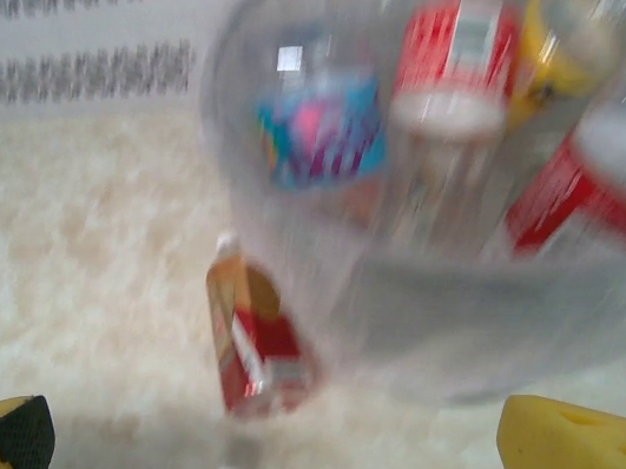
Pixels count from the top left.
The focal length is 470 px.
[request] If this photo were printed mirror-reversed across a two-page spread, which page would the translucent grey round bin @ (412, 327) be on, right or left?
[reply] left
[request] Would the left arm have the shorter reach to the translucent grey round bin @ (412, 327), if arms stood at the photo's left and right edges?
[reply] no
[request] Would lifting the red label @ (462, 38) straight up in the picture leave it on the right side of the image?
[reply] yes
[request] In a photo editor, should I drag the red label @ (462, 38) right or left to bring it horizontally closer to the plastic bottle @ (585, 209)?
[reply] right
